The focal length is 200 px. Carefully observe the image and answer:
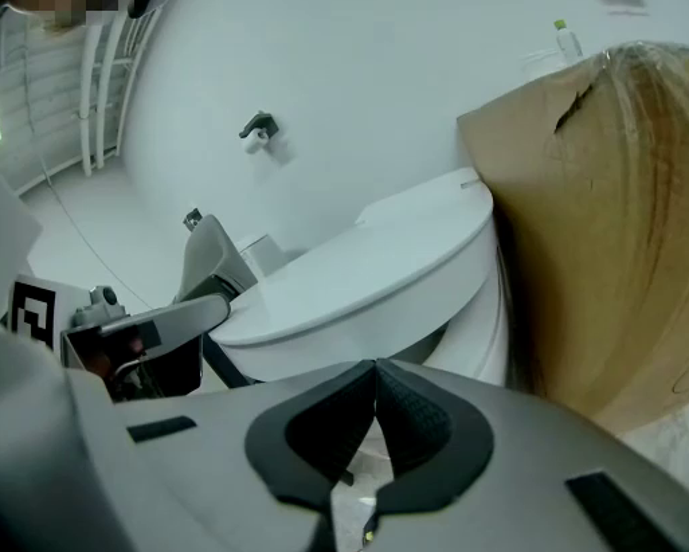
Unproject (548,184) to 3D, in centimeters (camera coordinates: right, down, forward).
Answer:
(16.6, -7.4, 10.5)

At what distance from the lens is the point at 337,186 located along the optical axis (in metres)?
0.92

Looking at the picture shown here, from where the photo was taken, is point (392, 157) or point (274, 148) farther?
point (274, 148)

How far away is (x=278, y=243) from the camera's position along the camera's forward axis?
1.34m

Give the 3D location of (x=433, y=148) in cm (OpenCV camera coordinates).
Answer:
(33.4, -49.8, 64.6)

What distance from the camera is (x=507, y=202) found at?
245 millimetres

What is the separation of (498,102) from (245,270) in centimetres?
58.6

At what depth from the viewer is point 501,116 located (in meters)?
0.15

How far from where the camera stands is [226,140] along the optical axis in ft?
3.20

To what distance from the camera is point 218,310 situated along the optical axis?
0.544 feet

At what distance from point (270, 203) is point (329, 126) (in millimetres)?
586

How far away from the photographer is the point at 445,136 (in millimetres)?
598

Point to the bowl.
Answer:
(477, 316)

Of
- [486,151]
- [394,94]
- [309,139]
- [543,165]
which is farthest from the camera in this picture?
[309,139]

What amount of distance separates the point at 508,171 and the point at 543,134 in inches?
5.59

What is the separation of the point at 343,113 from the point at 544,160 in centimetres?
84.6

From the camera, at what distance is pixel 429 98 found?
1.751ft

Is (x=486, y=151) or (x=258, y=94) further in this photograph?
(x=258, y=94)
